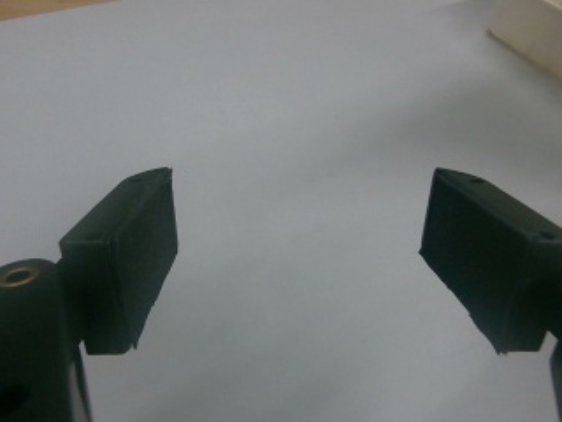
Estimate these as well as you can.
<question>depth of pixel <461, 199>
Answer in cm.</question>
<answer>9.3 centimetres</answer>
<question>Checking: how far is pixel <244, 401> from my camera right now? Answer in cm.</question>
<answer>16.3 centimetres</answer>
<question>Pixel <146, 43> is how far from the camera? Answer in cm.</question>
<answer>31.5 centimetres</answer>
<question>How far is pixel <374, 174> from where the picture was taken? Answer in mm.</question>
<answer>253 millimetres</answer>
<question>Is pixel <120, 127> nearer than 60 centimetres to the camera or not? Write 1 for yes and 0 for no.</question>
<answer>1</answer>
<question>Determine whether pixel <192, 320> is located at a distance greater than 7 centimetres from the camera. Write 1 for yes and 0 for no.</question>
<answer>1</answer>
